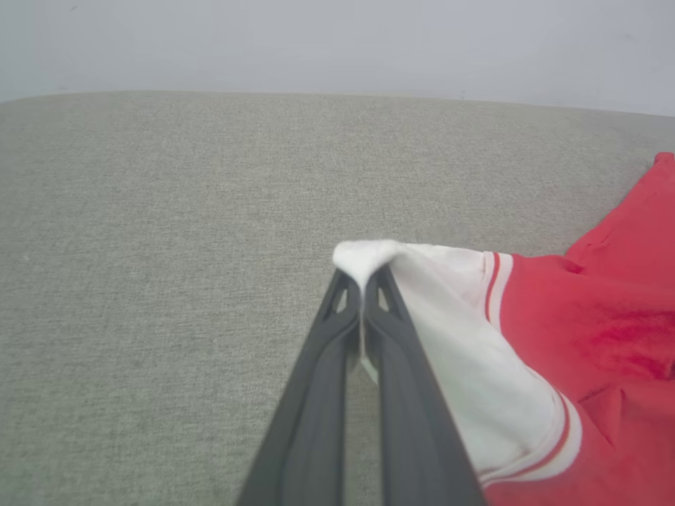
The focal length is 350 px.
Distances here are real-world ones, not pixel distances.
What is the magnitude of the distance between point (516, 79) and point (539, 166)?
0.366 m

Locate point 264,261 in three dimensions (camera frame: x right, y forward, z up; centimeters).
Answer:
(-4.4, 21.9, -0.5)

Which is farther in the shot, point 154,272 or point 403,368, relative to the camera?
point 154,272

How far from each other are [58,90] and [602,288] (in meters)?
0.733

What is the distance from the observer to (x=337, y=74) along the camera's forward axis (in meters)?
0.541

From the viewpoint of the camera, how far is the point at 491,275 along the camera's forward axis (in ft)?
0.664

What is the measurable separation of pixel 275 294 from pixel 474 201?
0.547 ft

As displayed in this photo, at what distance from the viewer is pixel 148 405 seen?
168mm

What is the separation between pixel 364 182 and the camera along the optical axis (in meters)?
0.273

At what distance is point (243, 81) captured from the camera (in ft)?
1.791

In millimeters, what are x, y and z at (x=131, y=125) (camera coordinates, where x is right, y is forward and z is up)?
(-190, 330, 118)

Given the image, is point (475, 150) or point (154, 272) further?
point (475, 150)

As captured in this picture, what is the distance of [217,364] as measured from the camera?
0.589 feet

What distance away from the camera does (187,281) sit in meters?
0.209

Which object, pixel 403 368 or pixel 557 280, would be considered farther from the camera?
pixel 557 280

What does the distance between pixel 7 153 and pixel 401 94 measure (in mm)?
506

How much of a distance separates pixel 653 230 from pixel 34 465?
40.6 centimetres

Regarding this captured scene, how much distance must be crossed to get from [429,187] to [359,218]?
68 mm

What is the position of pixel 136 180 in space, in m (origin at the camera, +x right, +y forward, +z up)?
(-0.149, 0.269, 0.054)

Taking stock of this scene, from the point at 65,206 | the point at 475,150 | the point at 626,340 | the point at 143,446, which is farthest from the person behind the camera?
the point at 475,150

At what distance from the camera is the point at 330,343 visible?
0.073 m

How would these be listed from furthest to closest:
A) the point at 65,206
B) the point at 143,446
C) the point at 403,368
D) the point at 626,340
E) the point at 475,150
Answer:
the point at 475,150 > the point at 65,206 > the point at 626,340 > the point at 143,446 > the point at 403,368

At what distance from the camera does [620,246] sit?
9.10 inches
